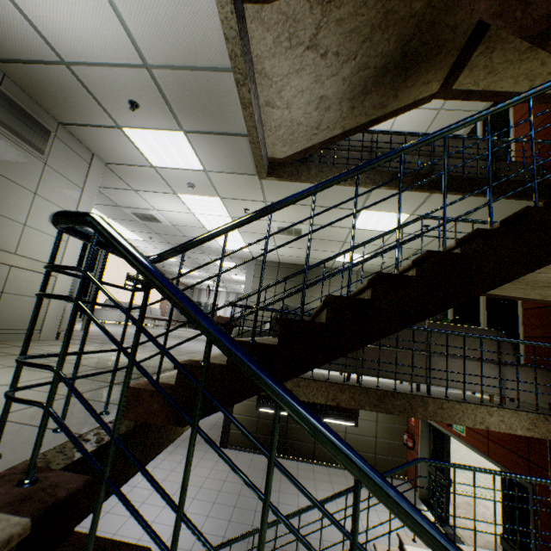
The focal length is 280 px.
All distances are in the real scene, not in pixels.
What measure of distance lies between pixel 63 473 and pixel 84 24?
3.77 metres

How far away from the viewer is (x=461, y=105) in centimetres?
697

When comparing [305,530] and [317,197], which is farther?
[305,530]

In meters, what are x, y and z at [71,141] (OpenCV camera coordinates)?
(-3.33, -2.18, 4.48)

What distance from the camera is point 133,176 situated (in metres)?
5.55

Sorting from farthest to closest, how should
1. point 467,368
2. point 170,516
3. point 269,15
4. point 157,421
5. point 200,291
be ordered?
point 200,291 → point 170,516 → point 467,368 → point 269,15 → point 157,421

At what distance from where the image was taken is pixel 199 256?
38.5 feet

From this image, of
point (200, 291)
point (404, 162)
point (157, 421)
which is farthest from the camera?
point (200, 291)

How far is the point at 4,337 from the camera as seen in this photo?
3.79m

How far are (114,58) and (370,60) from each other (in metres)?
3.08

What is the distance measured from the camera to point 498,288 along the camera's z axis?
3.66 meters

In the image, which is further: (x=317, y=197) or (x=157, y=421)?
(x=317, y=197)

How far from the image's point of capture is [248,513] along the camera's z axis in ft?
20.7

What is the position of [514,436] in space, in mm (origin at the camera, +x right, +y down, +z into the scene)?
(4244, 2853, 4895)

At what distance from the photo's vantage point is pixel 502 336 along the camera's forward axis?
4.29m

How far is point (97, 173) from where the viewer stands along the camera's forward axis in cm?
507

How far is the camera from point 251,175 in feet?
16.3

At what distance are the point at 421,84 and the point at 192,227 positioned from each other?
6308 millimetres

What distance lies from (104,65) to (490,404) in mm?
6688

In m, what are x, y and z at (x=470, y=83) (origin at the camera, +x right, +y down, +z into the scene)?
(3.25, -3.20, 4.60)

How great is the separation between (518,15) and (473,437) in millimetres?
7349

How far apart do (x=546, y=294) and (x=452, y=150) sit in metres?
2.92

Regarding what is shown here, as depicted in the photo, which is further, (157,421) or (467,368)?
(467,368)
